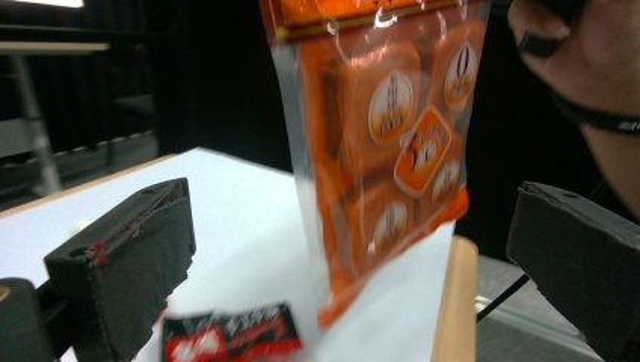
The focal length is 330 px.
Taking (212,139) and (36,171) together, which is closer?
(212,139)

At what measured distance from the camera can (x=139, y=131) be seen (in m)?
2.458

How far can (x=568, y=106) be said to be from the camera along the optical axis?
0.277 m

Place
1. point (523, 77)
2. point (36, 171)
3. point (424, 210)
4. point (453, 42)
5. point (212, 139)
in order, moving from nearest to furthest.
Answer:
point (453, 42), point (424, 210), point (523, 77), point (212, 139), point (36, 171)

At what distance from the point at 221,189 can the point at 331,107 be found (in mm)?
403

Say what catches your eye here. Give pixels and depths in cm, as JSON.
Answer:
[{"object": "red packet", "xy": [230, 340], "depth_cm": 25.6}, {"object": "hanging bag", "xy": [385, 144], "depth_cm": 18.3}]

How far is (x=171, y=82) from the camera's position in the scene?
1.410 m

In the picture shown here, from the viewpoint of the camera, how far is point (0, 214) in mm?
405

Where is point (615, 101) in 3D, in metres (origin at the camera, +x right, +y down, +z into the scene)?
(0.228, -0.062, 0.252)

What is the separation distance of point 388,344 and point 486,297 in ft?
3.666

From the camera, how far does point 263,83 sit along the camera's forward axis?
4.255ft

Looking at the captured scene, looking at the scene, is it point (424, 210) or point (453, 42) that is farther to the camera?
point (424, 210)

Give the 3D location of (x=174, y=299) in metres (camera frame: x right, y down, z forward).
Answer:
(-0.137, 0.111, 0.306)

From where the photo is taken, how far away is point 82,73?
6.516 ft

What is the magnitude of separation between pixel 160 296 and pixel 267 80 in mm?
1292

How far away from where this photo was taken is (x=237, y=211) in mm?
461

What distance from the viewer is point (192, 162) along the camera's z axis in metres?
0.603

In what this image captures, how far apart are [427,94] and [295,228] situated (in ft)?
0.938
